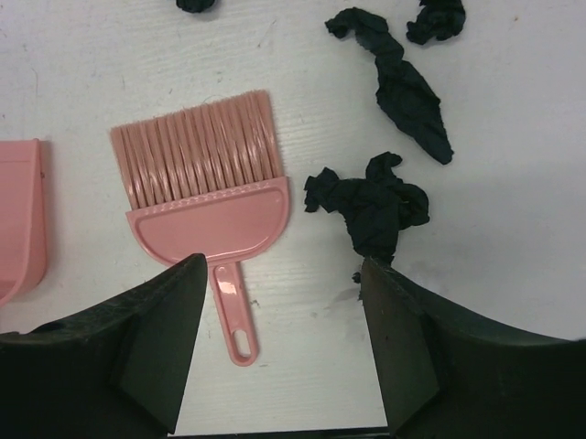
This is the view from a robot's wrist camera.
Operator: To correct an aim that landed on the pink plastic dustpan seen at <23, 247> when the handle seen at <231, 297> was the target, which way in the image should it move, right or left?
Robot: Right.
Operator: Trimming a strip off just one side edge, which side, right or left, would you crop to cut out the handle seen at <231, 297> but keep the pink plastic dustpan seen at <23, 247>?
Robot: Right.
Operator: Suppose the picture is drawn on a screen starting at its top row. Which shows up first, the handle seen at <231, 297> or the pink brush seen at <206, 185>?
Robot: The pink brush.
